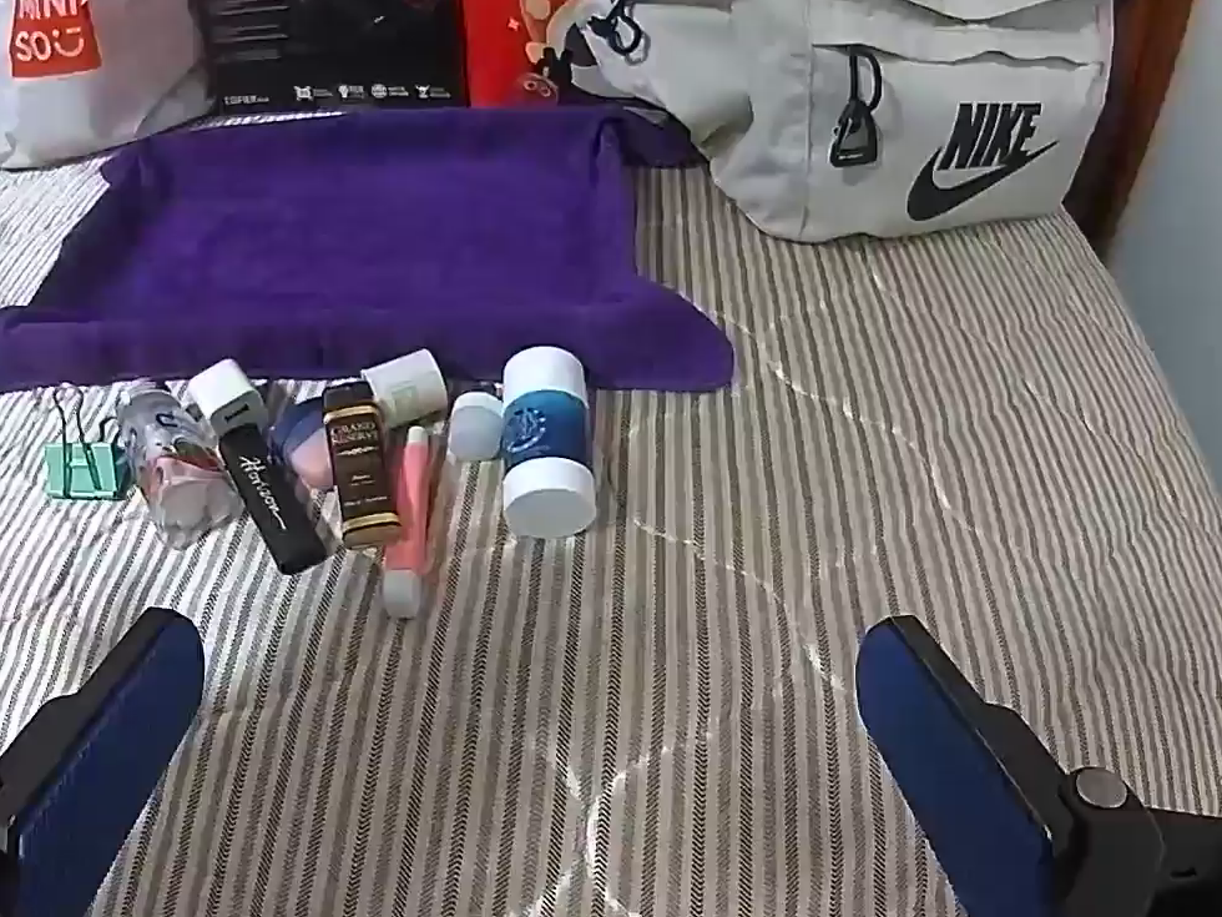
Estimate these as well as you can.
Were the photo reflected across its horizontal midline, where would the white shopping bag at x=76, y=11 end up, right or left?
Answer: Left.
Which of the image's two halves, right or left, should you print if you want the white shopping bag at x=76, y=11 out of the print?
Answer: Right.
